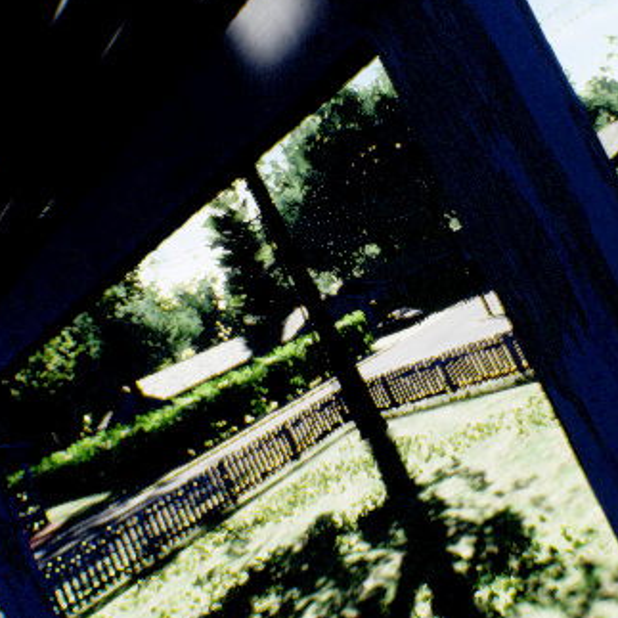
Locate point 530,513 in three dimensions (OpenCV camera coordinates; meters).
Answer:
(3.12, 2.80, 8.65)

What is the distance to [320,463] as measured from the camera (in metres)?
18.0

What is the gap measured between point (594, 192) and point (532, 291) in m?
0.22

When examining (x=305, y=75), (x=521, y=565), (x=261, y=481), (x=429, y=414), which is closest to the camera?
(x=305, y=75)

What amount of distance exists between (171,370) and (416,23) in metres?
57.6

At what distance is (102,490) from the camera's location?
137ft

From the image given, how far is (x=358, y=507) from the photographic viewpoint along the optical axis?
12730mm

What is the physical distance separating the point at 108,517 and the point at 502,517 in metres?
23.2

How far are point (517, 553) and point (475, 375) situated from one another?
9886mm

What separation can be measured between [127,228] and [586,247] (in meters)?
1.81

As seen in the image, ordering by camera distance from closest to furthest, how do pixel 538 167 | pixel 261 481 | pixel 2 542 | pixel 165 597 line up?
pixel 538 167
pixel 2 542
pixel 165 597
pixel 261 481

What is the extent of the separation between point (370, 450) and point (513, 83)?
623 inches

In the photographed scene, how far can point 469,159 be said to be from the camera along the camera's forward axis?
1.12m

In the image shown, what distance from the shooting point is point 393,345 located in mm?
41829

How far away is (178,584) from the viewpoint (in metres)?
14.0

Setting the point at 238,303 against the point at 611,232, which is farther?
the point at 238,303

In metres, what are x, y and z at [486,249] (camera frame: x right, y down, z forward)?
(0.35, -0.12, 1.16)

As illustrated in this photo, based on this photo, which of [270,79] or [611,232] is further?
[270,79]

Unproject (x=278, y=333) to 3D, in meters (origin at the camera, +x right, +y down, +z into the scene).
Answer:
(-2.57, 1.92, 57.82)

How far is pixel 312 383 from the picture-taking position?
144 ft

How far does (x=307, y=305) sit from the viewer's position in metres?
18.4

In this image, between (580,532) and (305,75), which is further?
(580,532)

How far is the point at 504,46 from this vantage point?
103 centimetres
